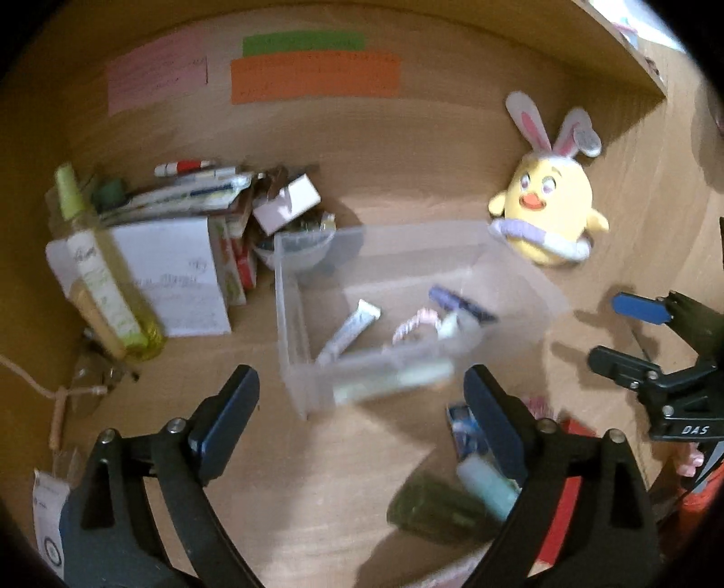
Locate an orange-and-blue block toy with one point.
not in this picture
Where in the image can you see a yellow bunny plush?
column 549, row 221
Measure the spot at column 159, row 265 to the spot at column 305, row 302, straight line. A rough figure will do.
around 17 centimetres
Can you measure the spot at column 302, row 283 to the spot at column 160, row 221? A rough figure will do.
around 17 centimetres
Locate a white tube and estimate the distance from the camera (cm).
column 350, row 328, 26 centimetres
